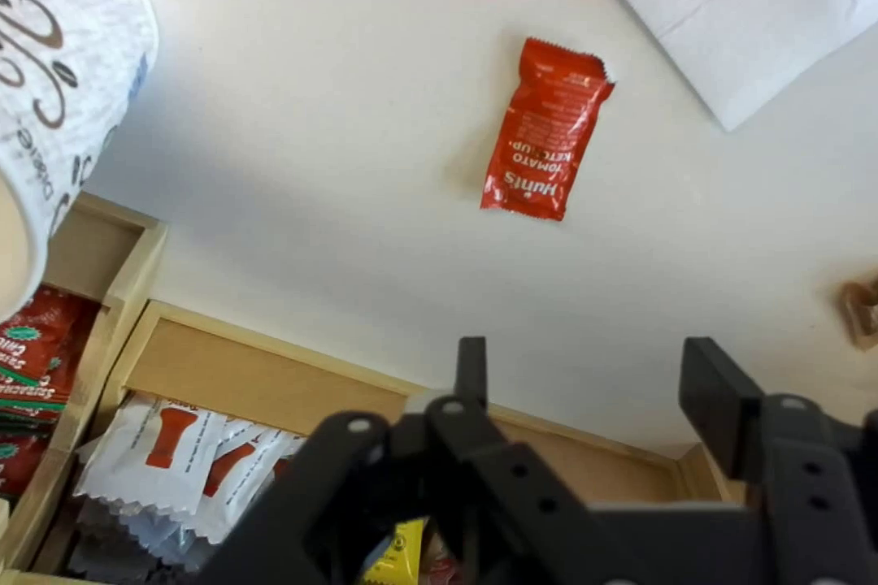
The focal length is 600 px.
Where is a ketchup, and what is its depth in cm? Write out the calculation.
Location: (548, 131)
Endpoints: (525, 215), (573, 50)
Apparent size = √((573 - 525)² + (215 - 50)²) = 172 px
Real size ≈ 6.4 cm
Distance from the camera = focal length · real size / apparent size = 600 · 6.4 / 172 = 22.3 cm
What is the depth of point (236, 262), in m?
0.264
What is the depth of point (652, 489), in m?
0.370
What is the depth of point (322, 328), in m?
0.291
